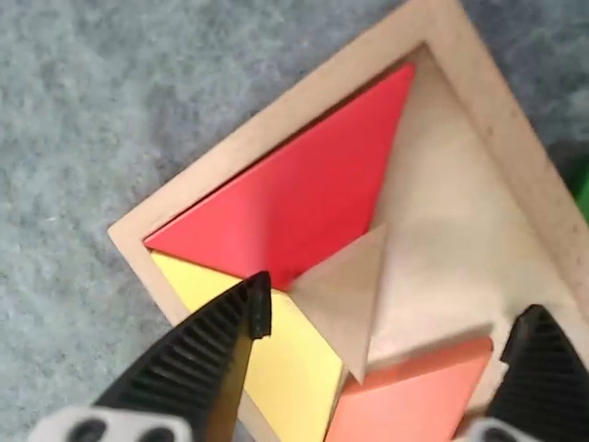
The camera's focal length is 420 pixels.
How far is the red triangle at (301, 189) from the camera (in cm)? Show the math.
True size ≈ 3.5 cm
Edges: (276, 151), (341, 247)
Size in pixels = √((341 − 276)² + (247 − 151)²) = 116 px
Depth = focal length × true size ÷ size in pixels = 420 × 3.5 ÷ 116 = 12.7 cm
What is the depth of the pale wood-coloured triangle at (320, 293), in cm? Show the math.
True size ≈ 2.7 cm
Edges: (290, 289), (375, 303)
Size in pixels = √((375 − 290)² + (303 − 289)²) = 86 px
Depth = focal length × true size ÷ size in pixels = 420 × 2.7 ÷ 86 = 13.2 cm
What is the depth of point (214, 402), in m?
0.081
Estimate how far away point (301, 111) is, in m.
0.117
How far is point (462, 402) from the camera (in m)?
0.132
